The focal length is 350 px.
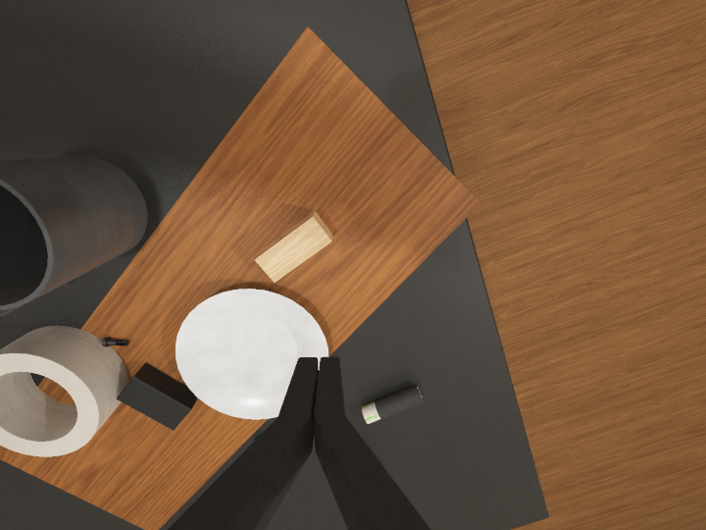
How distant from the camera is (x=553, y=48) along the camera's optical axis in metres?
0.839

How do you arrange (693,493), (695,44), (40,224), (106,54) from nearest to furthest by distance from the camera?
(40,224) → (106,54) → (695,44) → (693,493)

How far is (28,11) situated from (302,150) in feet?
0.722

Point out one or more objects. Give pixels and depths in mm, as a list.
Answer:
- block [294,246]: 298 mm
- plate [246,350]: 356 mm
- bolt [111,342]: 341 mm
- battery [391,404]: 372 mm
- mug [70,218]: 222 mm

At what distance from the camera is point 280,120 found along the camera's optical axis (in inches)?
11.52

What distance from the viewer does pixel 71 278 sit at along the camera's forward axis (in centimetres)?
24.2

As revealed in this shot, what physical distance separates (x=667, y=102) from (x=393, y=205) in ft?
3.328

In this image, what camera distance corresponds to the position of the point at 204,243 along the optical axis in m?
0.322

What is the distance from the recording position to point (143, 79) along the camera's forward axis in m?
0.279

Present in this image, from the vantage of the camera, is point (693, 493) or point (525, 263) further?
point (693, 493)

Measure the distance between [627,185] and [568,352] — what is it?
52.3 centimetres

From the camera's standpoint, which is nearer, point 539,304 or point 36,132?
point 36,132

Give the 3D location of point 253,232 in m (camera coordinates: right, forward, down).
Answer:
(-0.091, 0.321, -0.030)

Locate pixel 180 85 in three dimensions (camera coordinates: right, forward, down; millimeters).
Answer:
(-138, 281, -143)

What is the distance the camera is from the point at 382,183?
1.028 feet

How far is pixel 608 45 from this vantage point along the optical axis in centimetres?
84.3

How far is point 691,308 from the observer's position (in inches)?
42.90

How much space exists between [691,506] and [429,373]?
70.79 inches
